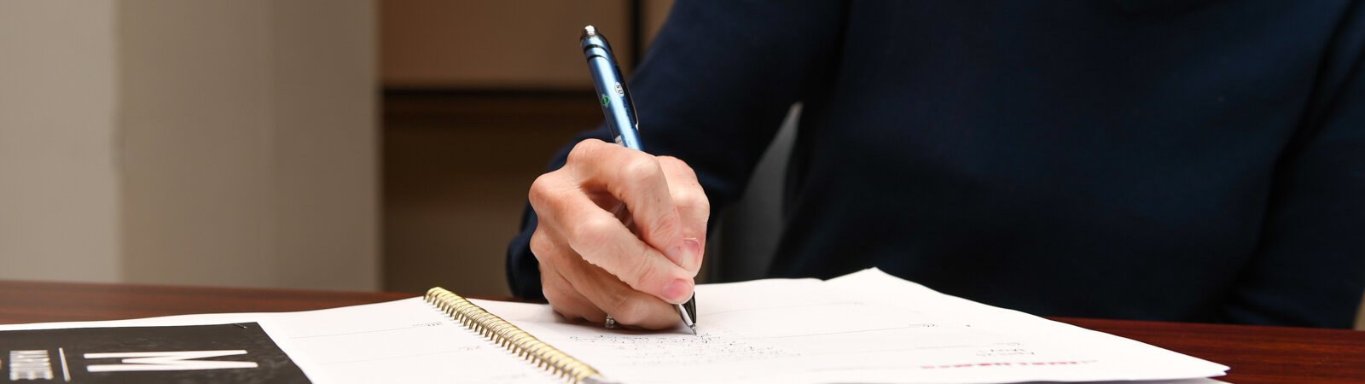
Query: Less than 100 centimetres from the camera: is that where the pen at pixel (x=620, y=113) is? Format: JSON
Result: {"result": true}
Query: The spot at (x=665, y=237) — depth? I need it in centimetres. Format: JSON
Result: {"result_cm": 52}
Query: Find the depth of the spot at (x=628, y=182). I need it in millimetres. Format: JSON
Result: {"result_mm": 519}
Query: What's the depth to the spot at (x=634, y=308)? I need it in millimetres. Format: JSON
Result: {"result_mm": 526}
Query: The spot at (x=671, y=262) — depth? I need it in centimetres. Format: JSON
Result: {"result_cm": 53}
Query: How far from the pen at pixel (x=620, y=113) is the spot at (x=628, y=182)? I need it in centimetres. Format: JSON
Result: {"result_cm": 8}
